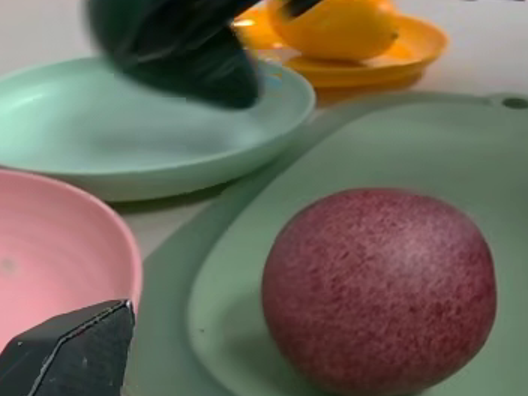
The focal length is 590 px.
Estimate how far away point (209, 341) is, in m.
0.187
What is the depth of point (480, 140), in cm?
32.0
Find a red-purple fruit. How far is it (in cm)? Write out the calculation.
Location: (380, 276)
Endpoints: (261, 295), (495, 295)
Span in pixels = 495 - 261 = 234 px
Actual span ≈ 6.1 cm
Distance = focal length · actual span / span in pixels = 590 · 6.1 / 234 = 15.4 cm
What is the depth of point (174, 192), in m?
0.261
